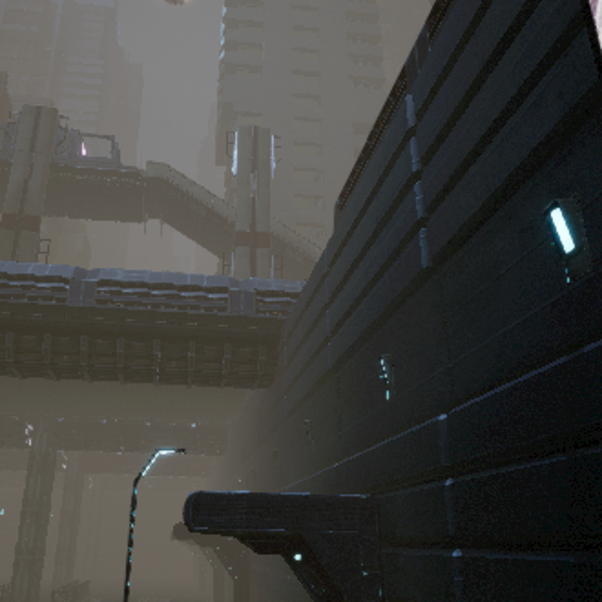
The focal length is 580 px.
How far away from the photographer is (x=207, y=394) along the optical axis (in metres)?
32.7

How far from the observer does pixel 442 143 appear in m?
9.81

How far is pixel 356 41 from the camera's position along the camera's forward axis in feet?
216

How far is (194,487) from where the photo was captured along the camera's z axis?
2820 inches

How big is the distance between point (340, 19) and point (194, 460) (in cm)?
4930

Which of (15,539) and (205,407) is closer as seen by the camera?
(205,407)

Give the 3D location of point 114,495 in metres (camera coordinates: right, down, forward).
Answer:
(-24.28, 25.14, 72.15)

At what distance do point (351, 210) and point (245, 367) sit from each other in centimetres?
981

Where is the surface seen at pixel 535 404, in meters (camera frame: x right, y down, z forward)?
(2.52, 1.14, 6.65)

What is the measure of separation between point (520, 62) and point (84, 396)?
101 ft

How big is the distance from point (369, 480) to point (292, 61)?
5802cm

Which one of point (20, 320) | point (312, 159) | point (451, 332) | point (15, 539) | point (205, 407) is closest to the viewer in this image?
point (451, 332)

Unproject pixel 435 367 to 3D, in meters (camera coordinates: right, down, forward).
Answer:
(2.11, 1.09, 9.64)

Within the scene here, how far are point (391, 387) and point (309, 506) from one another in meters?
2.73

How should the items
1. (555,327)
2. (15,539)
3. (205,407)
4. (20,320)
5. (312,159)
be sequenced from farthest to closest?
(15,539)
(312,159)
(205,407)
(20,320)
(555,327)

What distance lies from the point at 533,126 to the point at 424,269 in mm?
3191

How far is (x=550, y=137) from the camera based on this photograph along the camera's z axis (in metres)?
6.88

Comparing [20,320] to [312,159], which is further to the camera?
[312,159]

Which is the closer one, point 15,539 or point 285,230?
point 285,230

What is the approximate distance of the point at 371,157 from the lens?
46.5 ft

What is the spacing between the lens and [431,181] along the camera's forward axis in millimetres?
9826

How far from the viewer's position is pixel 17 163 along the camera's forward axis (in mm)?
34669

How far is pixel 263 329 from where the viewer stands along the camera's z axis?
22487 millimetres
